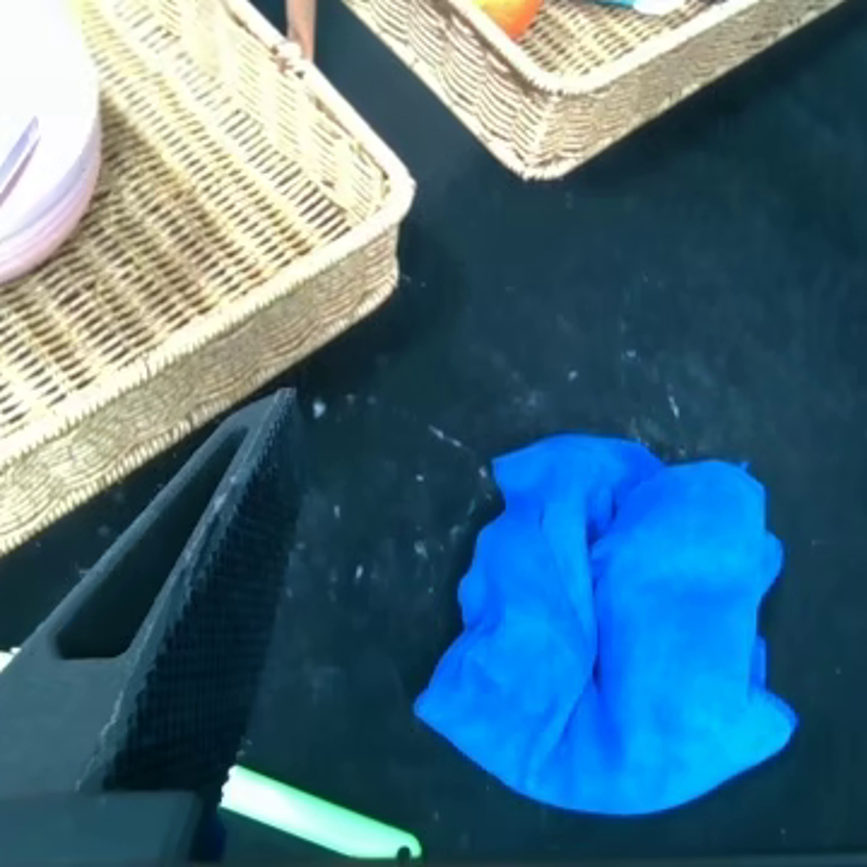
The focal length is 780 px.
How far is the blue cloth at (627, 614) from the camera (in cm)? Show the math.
True size ≈ 14.3 cm
Edge pixels: (585, 809), (661, 464)
Apparent size = sqrt((661 - 585)^2 + (809 - 464)^2) = 353 px
Distance = focal length * true size / apparent size = 780 * 14.3 / 353 = 31.6 cm
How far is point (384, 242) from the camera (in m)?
0.340
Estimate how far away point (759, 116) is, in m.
0.508
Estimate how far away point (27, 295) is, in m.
0.344
